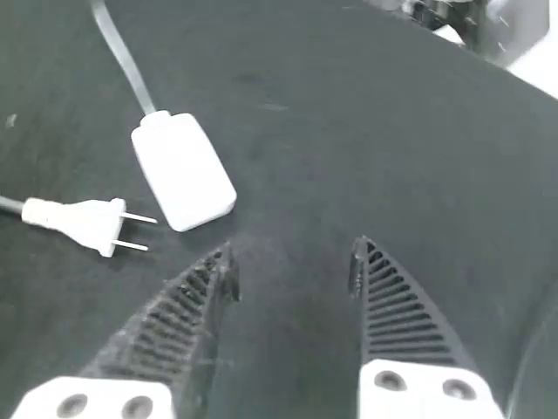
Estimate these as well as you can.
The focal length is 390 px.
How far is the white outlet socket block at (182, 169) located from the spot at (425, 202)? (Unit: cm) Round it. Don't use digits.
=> Fourteen centimetres.
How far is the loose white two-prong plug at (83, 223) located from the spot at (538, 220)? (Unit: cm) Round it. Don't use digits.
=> Twenty-five centimetres.
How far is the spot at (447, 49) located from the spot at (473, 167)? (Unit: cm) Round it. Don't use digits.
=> Eight centimetres.
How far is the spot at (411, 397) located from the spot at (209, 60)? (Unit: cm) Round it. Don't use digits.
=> Nineteen centimetres.
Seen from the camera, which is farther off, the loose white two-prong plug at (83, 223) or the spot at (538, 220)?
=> The spot at (538, 220).
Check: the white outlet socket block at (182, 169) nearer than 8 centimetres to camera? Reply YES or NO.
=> NO.
